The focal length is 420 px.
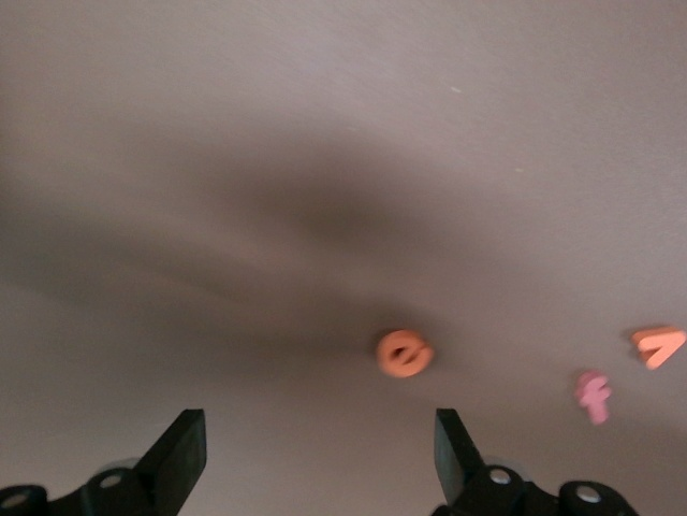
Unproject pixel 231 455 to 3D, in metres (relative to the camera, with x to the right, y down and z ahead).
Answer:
(-0.072, 0.120, 0.257)

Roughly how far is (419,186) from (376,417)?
0.14 metres

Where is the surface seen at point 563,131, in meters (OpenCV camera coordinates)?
(0.102, -0.062, 0.194)

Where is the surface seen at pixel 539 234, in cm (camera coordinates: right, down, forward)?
(9.8, -1.4, 21.2)

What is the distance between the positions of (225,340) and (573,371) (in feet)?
0.66

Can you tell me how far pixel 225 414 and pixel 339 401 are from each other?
0.07 metres

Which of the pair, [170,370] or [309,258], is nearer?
[309,258]

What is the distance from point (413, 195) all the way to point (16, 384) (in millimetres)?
246

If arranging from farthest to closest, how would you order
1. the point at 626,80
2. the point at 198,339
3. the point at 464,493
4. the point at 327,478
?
the point at 327,478, the point at 198,339, the point at 626,80, the point at 464,493

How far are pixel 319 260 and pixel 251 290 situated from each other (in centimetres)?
4.0

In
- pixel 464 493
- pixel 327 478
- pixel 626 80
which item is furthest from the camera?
pixel 327 478

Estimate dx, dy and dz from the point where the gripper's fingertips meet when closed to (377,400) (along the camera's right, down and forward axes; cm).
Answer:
(2.8, 1.9, 8.1)

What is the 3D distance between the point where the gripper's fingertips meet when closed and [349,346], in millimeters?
70

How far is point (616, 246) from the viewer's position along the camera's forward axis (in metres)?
0.21

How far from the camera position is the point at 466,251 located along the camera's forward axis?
21.4 cm

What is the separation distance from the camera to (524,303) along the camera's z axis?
22.5 centimetres

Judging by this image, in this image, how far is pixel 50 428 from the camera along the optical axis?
24.7 centimetres

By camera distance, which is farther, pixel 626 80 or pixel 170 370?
pixel 170 370

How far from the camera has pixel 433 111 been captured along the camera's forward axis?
190 mm

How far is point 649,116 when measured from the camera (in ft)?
0.63

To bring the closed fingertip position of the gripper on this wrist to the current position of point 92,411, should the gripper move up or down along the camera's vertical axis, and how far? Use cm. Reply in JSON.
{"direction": "down", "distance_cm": 2.5}

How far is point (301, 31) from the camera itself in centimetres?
17.8

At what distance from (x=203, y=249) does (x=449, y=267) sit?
12.6 centimetres

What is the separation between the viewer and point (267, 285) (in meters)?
0.22

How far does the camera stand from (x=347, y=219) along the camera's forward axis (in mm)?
207

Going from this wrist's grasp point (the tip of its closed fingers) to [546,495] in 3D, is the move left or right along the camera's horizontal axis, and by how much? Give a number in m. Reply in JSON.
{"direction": "right", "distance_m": 0.062}

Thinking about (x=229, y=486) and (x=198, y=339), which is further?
(x=229, y=486)
